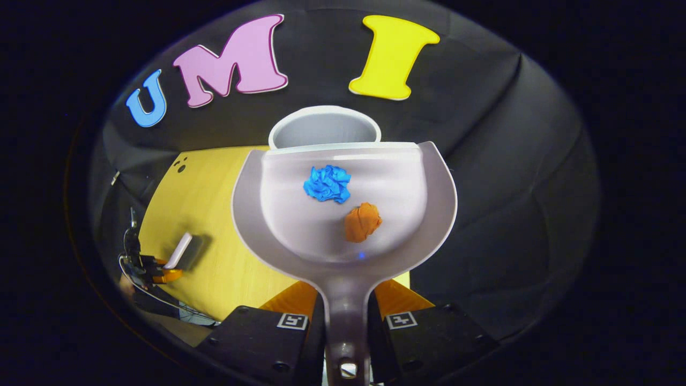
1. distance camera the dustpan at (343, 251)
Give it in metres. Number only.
0.154
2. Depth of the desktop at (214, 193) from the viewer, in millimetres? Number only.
399
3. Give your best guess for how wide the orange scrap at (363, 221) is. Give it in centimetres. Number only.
3.1
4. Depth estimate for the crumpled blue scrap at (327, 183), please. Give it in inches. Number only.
6.6
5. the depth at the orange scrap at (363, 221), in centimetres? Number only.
15.9
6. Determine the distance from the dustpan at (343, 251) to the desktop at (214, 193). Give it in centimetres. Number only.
46.0
